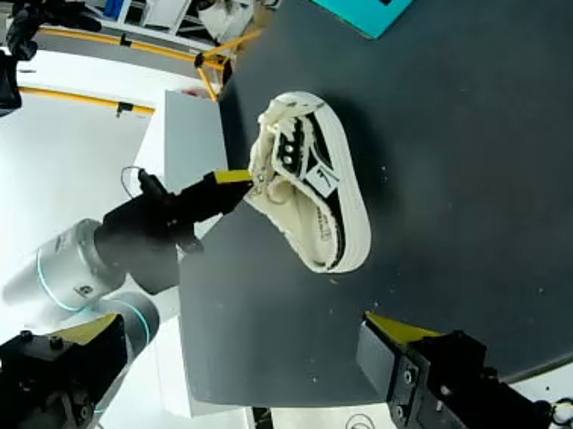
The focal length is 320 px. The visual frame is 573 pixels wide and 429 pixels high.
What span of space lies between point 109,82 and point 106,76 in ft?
0.191

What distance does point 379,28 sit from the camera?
33.8cm

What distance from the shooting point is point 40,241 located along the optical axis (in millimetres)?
1344

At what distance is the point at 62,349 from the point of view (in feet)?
0.214

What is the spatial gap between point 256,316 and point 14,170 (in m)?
1.782

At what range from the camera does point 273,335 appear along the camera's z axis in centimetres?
47.2

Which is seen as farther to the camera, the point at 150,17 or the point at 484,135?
the point at 150,17

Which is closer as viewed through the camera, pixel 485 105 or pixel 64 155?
pixel 485 105

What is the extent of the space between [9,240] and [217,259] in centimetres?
143.9

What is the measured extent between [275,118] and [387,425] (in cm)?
123.8

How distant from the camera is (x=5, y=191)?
4.217ft

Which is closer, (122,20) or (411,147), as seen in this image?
(411,147)

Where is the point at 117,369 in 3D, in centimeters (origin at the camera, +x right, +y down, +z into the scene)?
(-6.0, 5.8, 9.6)

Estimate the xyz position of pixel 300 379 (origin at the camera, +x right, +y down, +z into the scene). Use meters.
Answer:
(0.026, 0.231, 0.408)

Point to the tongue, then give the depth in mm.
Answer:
(273, 173), 367 mm

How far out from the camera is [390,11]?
0.316 metres

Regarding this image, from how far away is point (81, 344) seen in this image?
0.073 m

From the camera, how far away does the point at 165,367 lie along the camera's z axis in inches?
51.59

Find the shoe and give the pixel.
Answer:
[311, 205]
